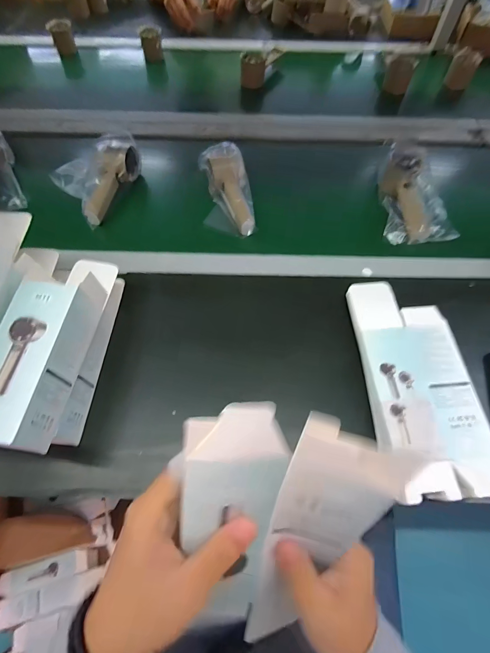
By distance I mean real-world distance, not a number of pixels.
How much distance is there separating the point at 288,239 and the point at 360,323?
445 mm

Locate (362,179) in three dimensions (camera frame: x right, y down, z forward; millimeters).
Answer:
(269, -336, 761)

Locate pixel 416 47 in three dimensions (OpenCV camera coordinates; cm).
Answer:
(44.7, -72.9, 86.6)

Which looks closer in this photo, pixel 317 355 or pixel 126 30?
pixel 317 355

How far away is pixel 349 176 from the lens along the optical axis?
0.77 metres

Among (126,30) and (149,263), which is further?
(126,30)

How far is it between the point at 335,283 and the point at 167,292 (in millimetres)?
240

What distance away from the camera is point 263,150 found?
768 millimetres

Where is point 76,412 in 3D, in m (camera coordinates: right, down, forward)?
(-0.191, 0.097, 0.375)

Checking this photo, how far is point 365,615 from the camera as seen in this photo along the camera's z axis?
8.95 inches

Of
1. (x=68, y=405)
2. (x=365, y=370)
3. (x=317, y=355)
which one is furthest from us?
(x=317, y=355)

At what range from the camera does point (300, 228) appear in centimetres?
81.8

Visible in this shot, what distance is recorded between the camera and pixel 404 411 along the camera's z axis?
1.254ft

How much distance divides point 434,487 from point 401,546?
167.9 cm

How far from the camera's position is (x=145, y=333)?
1.534 feet

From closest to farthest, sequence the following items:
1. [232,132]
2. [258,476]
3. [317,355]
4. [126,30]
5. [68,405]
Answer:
[258,476] < [68,405] < [317,355] < [232,132] < [126,30]

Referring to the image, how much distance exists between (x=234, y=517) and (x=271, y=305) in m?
0.32

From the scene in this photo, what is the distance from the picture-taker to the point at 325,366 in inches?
18.19

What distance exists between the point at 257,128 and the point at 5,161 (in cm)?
50.0

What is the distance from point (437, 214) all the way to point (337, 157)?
313 mm

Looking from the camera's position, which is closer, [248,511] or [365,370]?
[248,511]

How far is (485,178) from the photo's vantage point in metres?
0.68

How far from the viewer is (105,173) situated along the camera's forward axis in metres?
0.55
